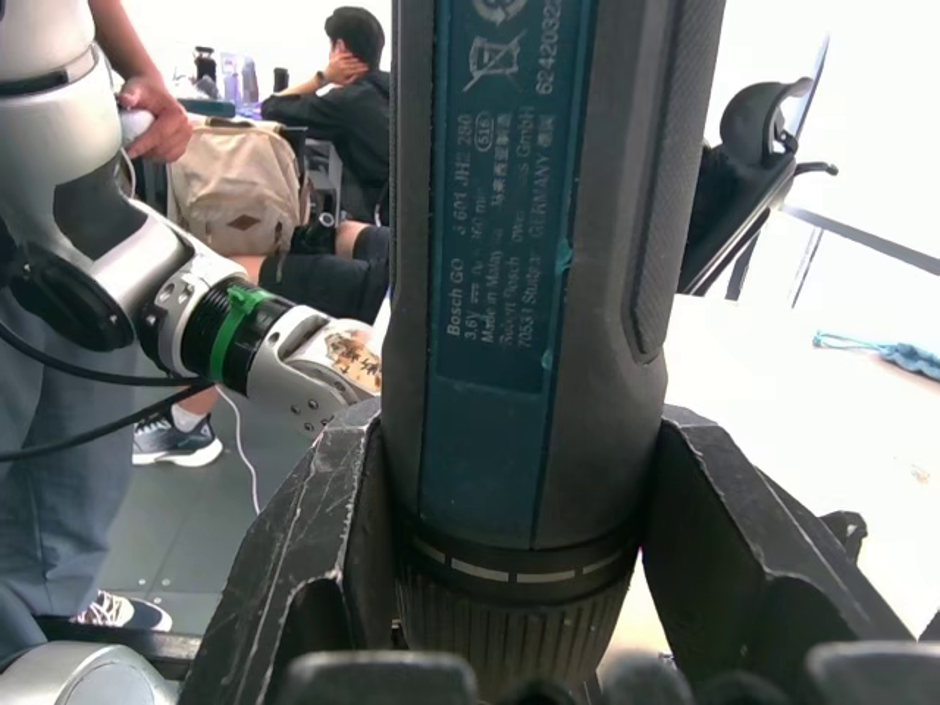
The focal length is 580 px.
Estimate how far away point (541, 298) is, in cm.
6.2
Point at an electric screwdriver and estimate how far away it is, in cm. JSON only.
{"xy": [550, 116], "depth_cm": 5.8}
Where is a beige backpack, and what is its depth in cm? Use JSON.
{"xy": [240, 190], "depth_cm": 118.7}
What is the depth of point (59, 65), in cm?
22.5
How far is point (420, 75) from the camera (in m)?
0.061
